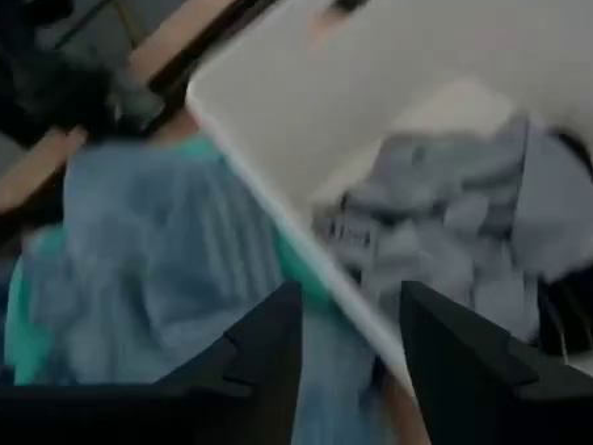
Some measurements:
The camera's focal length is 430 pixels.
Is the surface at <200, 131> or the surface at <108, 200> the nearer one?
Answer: Looks like the surface at <108, 200>.
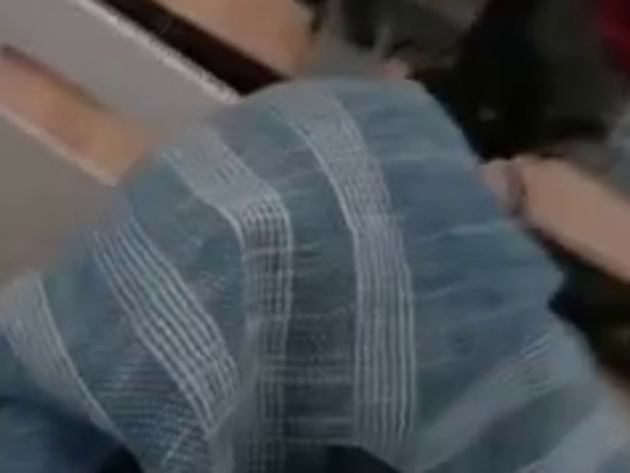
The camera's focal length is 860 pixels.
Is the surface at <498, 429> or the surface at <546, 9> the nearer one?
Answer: Looks like the surface at <498, 429>.
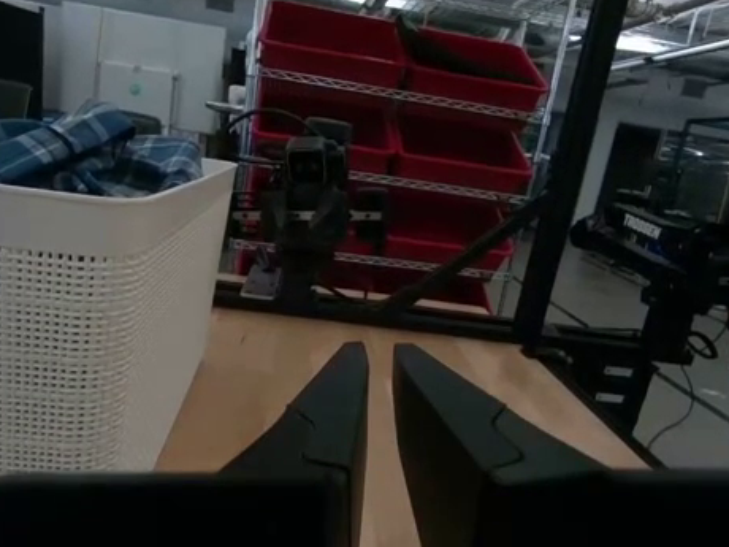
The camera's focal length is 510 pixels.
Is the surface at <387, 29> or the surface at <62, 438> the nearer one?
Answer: Looks like the surface at <62, 438>.
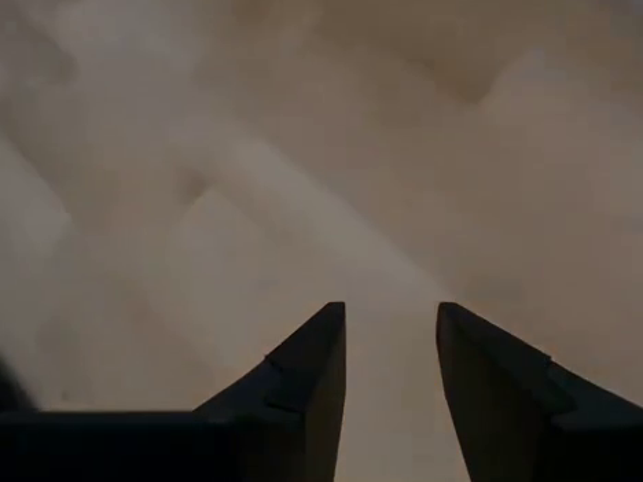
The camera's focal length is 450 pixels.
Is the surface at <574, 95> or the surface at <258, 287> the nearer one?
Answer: Looks like the surface at <574, 95>.
